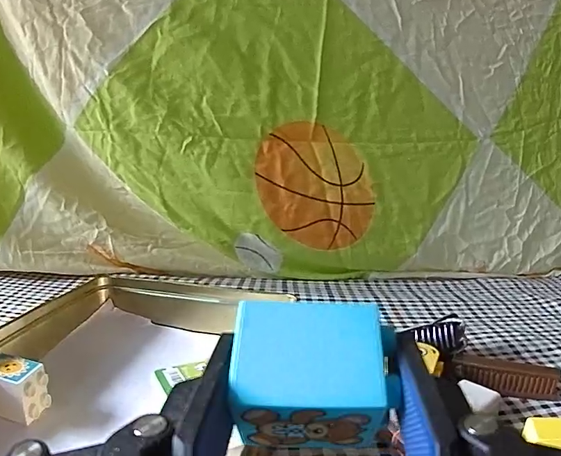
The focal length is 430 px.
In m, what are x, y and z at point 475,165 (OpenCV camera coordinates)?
(0.268, -0.089, 0.540)

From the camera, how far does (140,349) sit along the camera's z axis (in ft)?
1.091

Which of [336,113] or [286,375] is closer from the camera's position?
[286,375]

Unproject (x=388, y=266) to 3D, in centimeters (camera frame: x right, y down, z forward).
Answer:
(14.6, 5.2, 56.0)

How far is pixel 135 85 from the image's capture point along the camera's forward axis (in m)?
0.472

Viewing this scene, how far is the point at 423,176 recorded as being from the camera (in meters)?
0.535

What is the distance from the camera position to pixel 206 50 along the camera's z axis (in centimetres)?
47.2

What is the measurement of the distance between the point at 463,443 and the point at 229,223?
47.1 centimetres

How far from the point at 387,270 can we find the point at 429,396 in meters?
0.491

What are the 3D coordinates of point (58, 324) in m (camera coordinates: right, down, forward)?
(-0.188, 0.080, 0.316)

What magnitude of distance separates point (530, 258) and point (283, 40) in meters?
0.480

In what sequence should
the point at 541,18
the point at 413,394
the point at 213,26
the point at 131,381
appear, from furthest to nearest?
1. the point at 541,18
2. the point at 213,26
3. the point at 131,381
4. the point at 413,394

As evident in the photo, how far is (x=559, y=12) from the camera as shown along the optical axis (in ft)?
1.694

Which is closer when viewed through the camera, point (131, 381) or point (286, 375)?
point (286, 375)

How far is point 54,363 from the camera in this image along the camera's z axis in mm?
285

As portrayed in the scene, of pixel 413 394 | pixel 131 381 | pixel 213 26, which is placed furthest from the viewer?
pixel 213 26

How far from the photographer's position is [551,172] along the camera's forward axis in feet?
1.824

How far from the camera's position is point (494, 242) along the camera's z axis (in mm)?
566

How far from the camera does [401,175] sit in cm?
53.1

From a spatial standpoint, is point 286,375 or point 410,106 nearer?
point 286,375

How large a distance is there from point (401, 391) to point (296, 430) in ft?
0.094

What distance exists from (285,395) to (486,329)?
389 mm

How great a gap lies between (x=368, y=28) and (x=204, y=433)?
52.6cm
